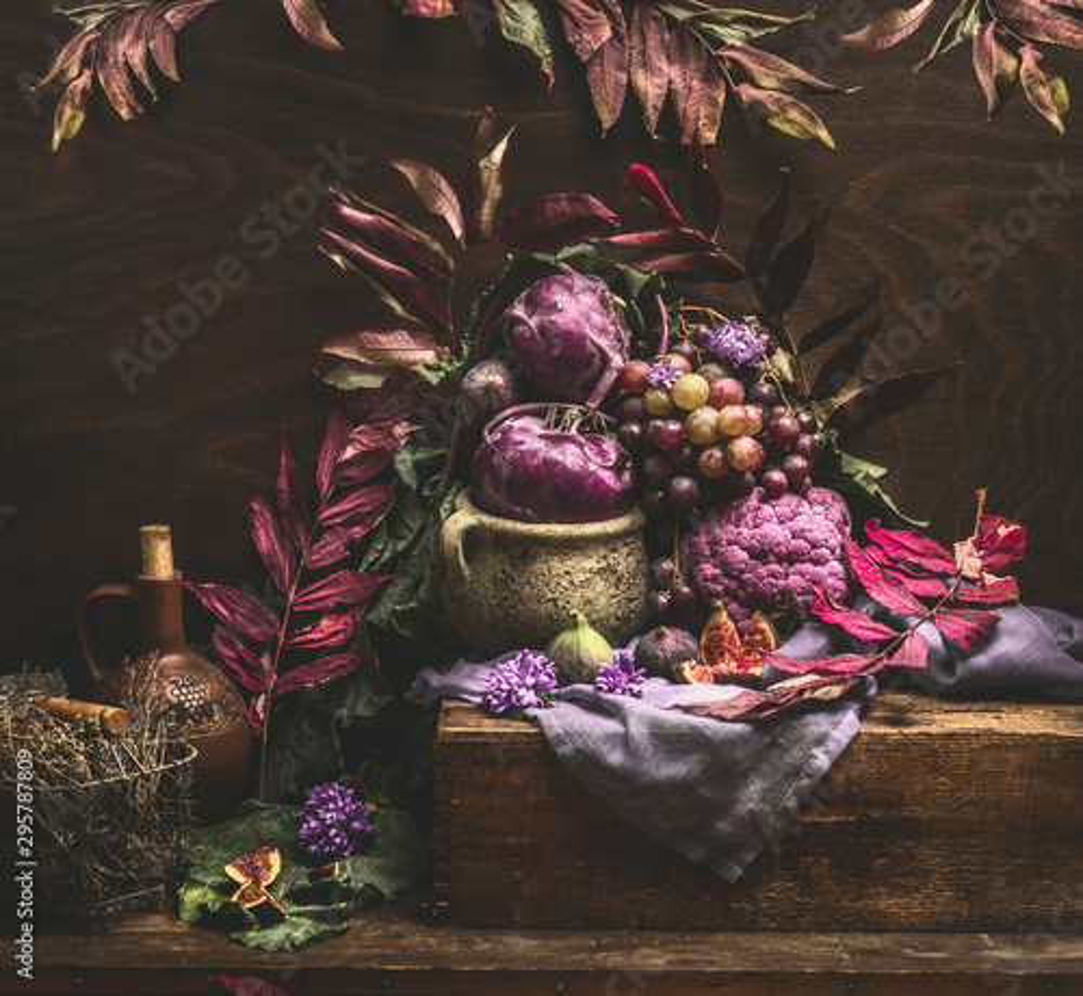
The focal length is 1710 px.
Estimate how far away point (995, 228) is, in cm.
131.6
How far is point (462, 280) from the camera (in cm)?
131.6
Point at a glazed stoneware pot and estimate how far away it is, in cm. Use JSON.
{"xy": [540, 577], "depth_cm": 117.9}
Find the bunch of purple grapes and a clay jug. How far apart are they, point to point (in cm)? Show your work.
Bunch of purple grapes: pixel (707, 440), depth ≈ 119.6 cm
Clay jug: pixel (174, 678), depth ≈ 119.7 cm
Offset across the image ≈ 40.9 cm
Depth offset = 119.7 − 119.6 = 0.1 cm
Distance = √(offset across the image² + depth offset²) = √(40.9² + 0.1²) = 40.9 cm
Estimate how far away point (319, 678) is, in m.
1.265
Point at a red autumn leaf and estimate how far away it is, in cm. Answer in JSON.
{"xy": [776, 698], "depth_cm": 110.0}
